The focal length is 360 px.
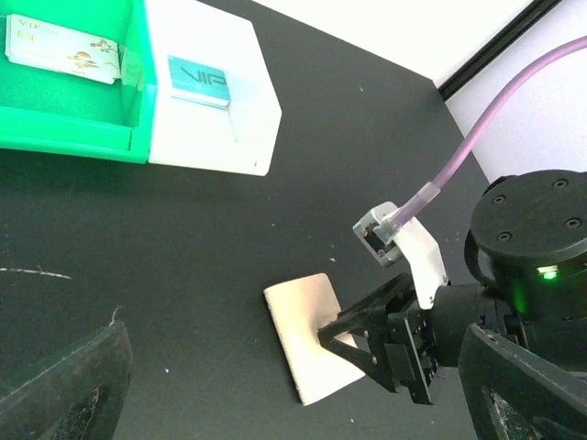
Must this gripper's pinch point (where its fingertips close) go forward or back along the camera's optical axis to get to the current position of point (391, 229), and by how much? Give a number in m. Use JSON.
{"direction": "forward", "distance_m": 0.148}

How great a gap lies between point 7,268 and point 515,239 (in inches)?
12.09

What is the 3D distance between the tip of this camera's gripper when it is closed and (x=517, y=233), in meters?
0.125

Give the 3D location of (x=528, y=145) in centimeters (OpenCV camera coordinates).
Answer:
(50.2, -16.7, 76.2)

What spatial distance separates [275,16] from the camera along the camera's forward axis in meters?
0.619

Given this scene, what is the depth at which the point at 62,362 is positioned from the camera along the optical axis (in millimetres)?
71

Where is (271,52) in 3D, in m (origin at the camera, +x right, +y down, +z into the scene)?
(-0.036, -0.263, 0.553)

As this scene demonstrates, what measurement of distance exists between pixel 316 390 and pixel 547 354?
181 millimetres

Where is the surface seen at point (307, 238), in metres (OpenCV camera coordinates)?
(0.015, 0.018, 0.402)

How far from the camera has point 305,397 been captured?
30.3cm

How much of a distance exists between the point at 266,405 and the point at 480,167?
2.266 feet

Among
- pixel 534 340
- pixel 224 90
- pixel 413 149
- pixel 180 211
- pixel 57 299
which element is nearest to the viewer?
pixel 534 340

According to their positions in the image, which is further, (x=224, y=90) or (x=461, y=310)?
(x=224, y=90)

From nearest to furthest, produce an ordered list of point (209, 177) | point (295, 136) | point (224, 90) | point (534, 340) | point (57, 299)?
point (534, 340), point (57, 299), point (209, 177), point (224, 90), point (295, 136)

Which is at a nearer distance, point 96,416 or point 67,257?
point 96,416

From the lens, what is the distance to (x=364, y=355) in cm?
27.9

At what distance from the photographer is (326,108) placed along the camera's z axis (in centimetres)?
55.7

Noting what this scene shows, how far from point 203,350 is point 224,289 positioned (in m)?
0.056

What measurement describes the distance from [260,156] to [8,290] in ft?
0.761

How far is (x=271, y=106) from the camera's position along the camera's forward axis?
35.9cm

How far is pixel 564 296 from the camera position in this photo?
0.161 metres

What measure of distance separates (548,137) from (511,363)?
0.842m

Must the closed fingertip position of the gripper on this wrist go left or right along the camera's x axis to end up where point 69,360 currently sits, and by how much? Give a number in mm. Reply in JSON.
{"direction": "left", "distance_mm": 46}

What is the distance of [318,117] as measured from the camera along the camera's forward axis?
533mm

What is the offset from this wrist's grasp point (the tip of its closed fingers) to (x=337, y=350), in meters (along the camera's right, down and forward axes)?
(0.035, 0.075, 0.208)

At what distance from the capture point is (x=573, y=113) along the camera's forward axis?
70.0 cm
